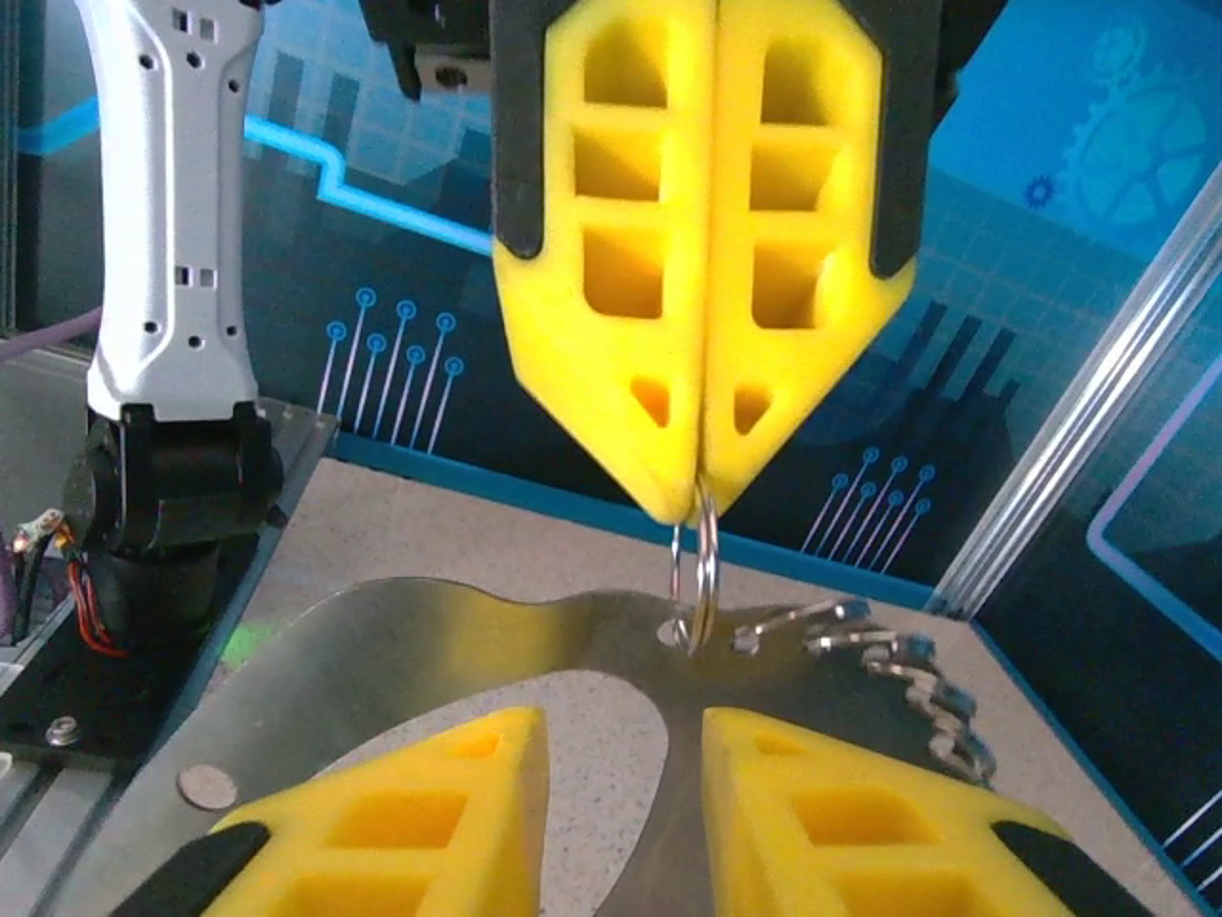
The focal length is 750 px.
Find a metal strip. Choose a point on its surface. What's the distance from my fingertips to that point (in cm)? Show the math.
Where the fingertips would meet: pixel (624, 744), depth ≈ 9.3 cm
Metal strip: pixel (1186, 266), depth ≈ 72.1 cm
Ahead = object depth - fingertip depth = 72.1 - 9.3 = 62.8 cm
Right of the fingertips ≈ 55.7 cm
Down from the fingertips ≈ -22.9 cm
Straight-line distance = √(ahead² + right² + down²) = √(62.8² + 55.7² + (-22.9)²) = 87.0 cm
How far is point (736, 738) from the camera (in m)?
0.079
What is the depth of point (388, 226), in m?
0.648
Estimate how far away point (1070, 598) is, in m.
0.776
